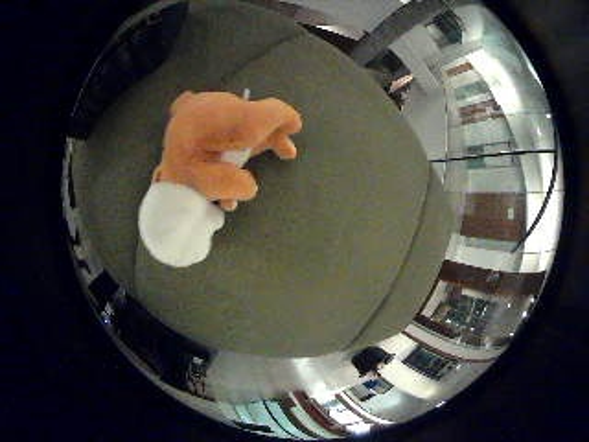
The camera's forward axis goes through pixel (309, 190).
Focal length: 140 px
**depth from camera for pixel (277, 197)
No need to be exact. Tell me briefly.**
18 cm or so.

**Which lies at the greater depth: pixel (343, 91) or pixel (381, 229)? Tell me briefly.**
My answer is pixel (381, 229).

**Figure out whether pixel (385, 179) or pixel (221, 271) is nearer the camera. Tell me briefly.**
Pixel (221, 271), by the look of it.

